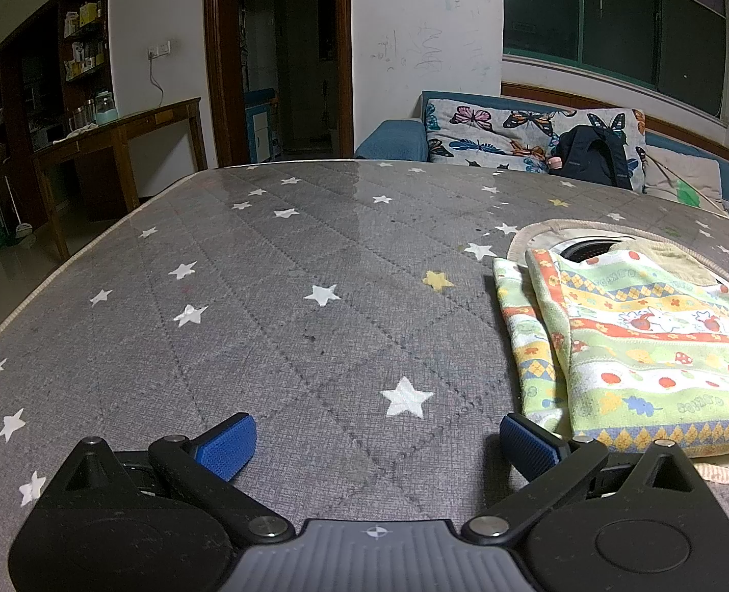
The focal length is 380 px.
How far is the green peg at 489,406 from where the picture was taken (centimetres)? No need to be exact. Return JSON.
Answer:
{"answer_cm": null}
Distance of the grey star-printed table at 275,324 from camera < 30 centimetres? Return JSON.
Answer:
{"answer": true}
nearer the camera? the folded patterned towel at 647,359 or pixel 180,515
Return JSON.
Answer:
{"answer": "pixel 180,515"}
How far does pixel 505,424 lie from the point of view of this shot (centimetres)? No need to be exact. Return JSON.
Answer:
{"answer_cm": 12}
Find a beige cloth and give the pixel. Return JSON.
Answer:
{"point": [668, 260]}
